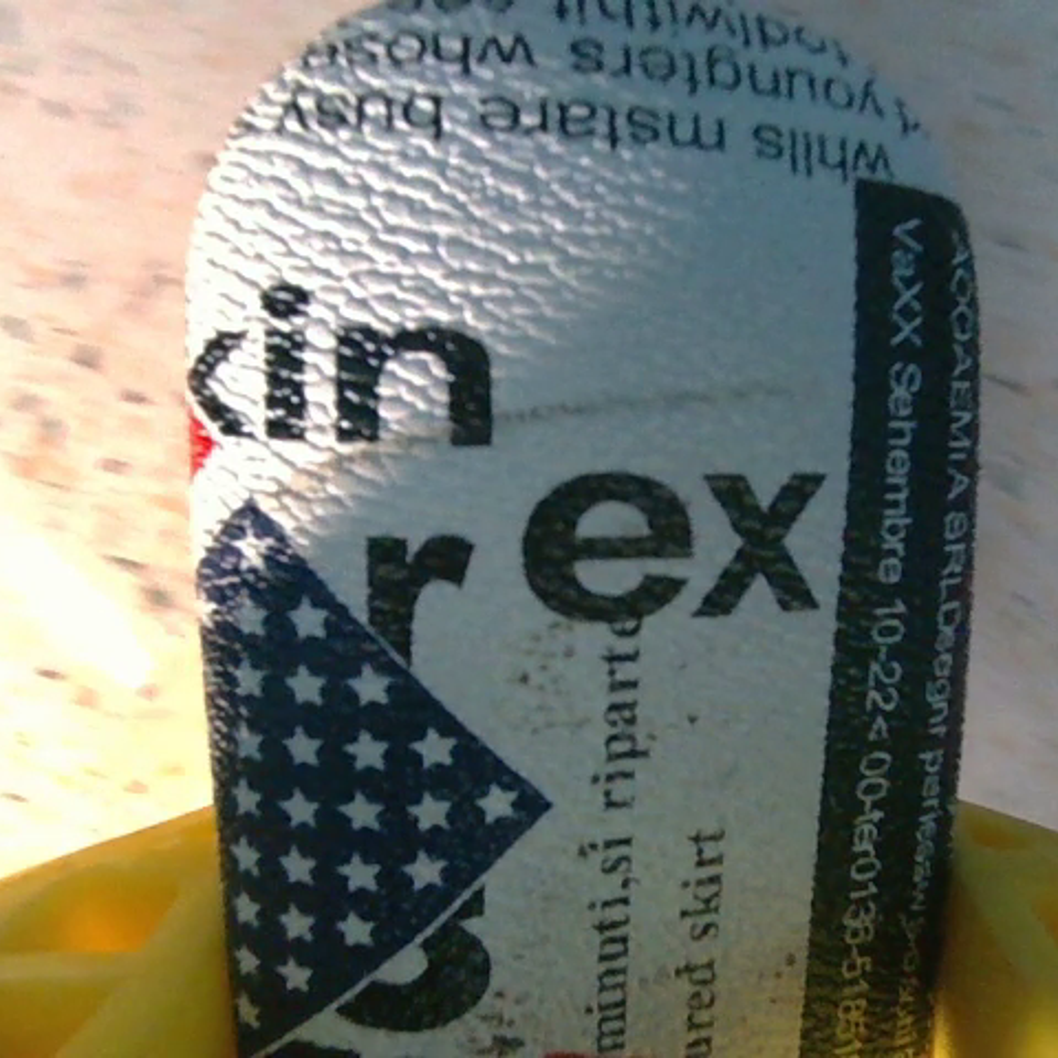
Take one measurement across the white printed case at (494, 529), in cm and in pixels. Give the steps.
Physical size ≈ 5.4 cm
Edges: (195, 529), (970, 529)
Size in pixels = 970 - 195 = 775 px
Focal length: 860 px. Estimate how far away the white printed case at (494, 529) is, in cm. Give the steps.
Depth = focal length * physical size / size in pixels = 860 * 5.4 / 775 = 6.0 cm
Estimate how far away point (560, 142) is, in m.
0.054
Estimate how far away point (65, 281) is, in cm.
8.8
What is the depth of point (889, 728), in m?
0.063
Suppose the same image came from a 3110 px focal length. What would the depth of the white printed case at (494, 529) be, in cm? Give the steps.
Depth = focal length * physical size / size in pixels = 3110 * 5.4 / 775 = 21.7 cm
